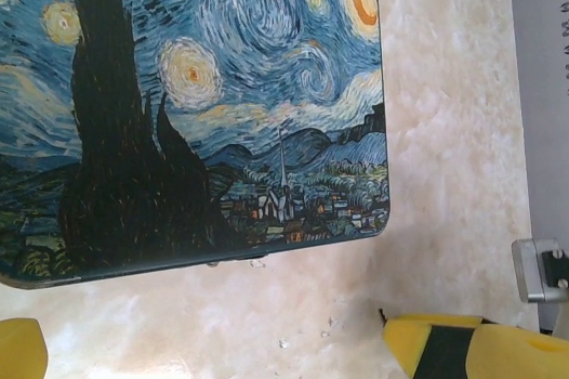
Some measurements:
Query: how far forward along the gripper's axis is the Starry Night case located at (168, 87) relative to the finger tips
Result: 6.2 cm in the pointing direction.
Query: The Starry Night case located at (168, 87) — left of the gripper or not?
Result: Yes
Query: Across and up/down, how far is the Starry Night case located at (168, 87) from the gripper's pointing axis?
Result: Move 2.8 cm left and 4.2 cm up.
